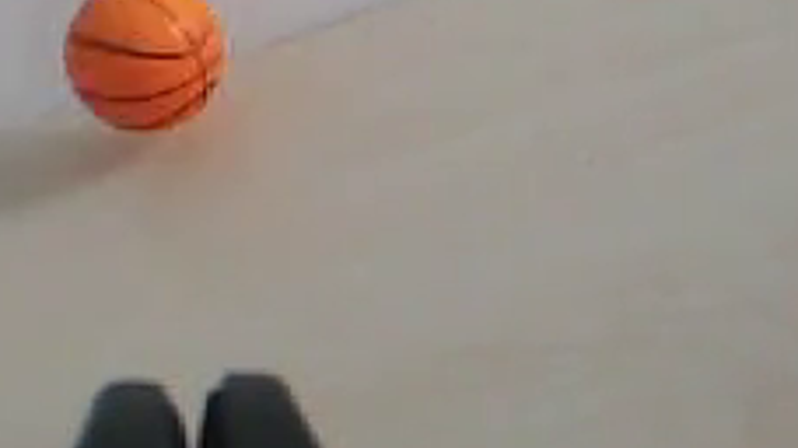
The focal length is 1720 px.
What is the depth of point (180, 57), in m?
0.659
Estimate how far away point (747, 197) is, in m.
0.515
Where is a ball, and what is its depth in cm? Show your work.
Pixel: (148, 47)
Opposite edges: (68, 54), (225, 54)
Apparent size = 225 - 68 = 157 px
True size ≈ 6.1 cm
Distance = focal length · true size / apparent size = 1720 · 6.1 / 157 = 66.8 cm
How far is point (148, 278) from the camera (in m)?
0.588
